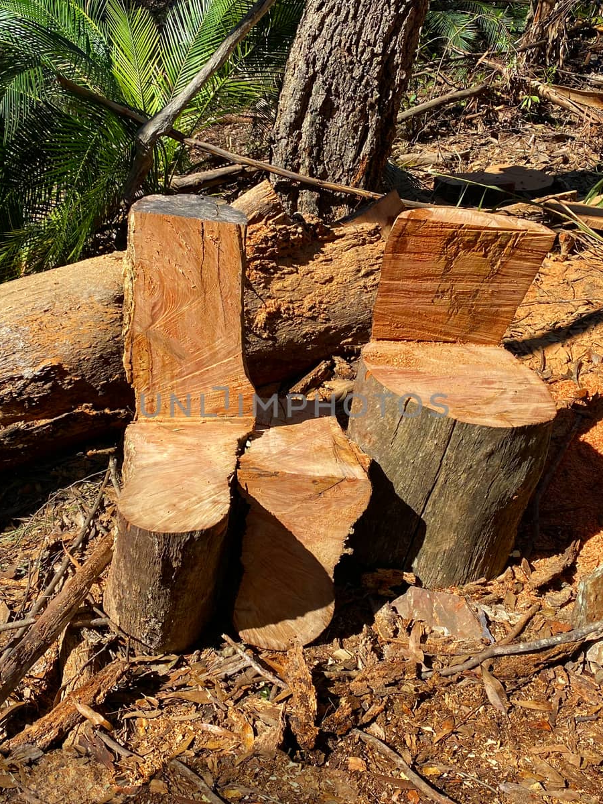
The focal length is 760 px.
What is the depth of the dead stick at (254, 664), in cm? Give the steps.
Edge pixels: (221, 635), (285, 688)
Real size ≈ 24.1 cm
Size in the image = √((285 − 221)² + (688 − 635)²) = 83 px
Distance = focal length × real size ÷ size in the image = 760 × 24.1 ÷ 83 = 220.7 cm
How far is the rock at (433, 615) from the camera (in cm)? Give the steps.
Edge pixels: (392, 602), (484, 636)
Real size ≈ 31.1 cm
Size in the image = √((484 − 392)² + (636 − 602)²) = 98 px
Distance = focal length × real size ÷ size in the image = 760 × 31.1 ÷ 98 = 241.2 cm
